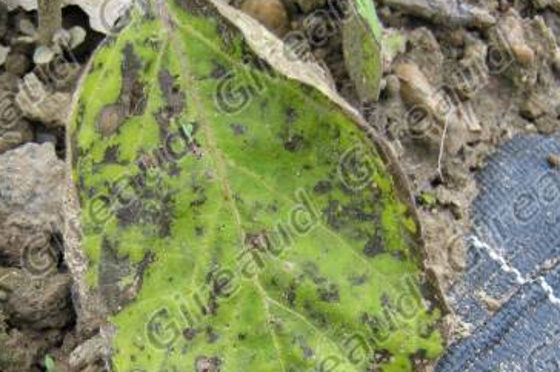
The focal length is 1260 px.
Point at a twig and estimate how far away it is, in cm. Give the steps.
Position in the image: (443, 146)
Edges: (440, 180), (446, 114)
Apparent size = √((446 - 440)² + (180 - 114)²) = 66 px
True size ≈ 2.2 cm
Depth = focal length · true size / apparent size = 1260 · 2.2 / 66 = 42.0 cm
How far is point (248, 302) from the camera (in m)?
0.363
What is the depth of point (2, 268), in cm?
39.6
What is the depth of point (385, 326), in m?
0.358
